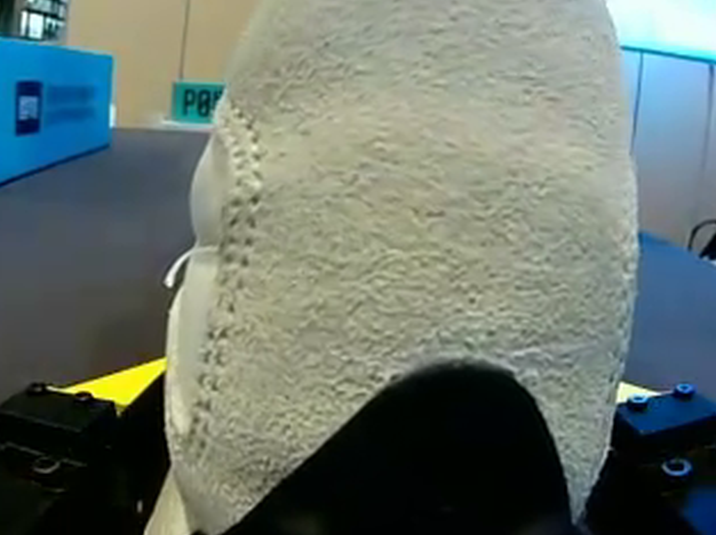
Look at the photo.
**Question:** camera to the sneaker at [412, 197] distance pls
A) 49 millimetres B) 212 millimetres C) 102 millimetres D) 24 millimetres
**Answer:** A

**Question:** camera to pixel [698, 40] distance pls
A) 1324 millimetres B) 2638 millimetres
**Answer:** A

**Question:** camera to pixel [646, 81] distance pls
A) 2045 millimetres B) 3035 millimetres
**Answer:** A

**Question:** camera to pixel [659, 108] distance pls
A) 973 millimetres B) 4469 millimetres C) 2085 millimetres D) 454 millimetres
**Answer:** C

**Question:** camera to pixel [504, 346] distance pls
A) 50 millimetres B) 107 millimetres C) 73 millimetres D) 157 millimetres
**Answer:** A

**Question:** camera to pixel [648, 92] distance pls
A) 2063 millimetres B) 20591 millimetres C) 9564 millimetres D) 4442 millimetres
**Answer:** A

